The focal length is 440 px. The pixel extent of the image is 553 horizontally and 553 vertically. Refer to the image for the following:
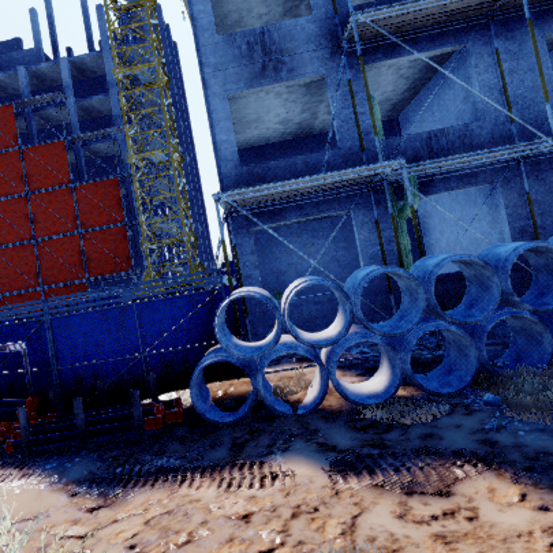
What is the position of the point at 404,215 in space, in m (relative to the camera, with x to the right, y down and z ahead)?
(3.43, -1.74, 12.36)

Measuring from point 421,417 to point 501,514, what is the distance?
2196 millimetres

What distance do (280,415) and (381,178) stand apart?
6.78 meters

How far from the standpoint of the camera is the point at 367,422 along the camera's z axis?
7.33 metres

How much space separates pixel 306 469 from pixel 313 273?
14.9 meters

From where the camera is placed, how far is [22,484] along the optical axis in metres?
6.58

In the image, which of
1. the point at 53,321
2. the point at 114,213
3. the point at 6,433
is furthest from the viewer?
the point at 114,213

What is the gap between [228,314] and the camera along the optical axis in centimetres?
930

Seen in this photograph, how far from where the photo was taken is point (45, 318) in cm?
920

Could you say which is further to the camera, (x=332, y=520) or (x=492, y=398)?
(x=492, y=398)

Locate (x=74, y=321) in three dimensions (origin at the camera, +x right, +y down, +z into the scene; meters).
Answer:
(-4.49, 0.98, 9.29)

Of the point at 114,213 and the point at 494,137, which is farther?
the point at 114,213

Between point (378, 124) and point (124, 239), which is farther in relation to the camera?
point (124, 239)

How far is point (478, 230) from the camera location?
15.3 metres

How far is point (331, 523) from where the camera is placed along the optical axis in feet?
16.0

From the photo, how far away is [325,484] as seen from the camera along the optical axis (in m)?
5.62

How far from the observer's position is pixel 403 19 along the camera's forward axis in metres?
11.5

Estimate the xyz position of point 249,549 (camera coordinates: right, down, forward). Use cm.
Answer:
(-30, 266, 452)

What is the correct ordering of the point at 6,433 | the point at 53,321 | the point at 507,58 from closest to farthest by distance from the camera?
the point at 6,433 → the point at 53,321 → the point at 507,58

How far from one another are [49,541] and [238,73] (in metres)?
11.7

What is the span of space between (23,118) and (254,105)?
105 feet

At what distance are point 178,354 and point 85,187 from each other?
97.3 feet

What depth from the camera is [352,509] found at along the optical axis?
5108 millimetres
